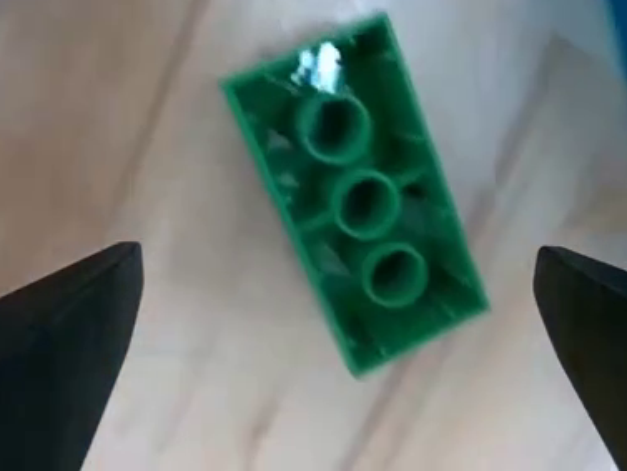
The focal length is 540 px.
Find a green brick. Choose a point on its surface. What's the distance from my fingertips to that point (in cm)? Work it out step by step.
Where the fingertips would meet: at (344, 268), depth: about 10.9 cm
Green brick: at (353, 238), depth: about 10.8 cm
Ahead = object depth - fingertip depth = 10.8 - 10.9 = -0.1 cm
Right of the fingertips: about 0.2 cm
Down from the fingertips: about -0.6 cm
Distance = sqrt(ahead^2 + right^2 + down^2) = sqrt((-0.1)^2 + 0.2^2 + (-0.6)^2) = 0.6 cm
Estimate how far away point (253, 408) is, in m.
0.132
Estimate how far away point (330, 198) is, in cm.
10.2
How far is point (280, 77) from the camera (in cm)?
9.7
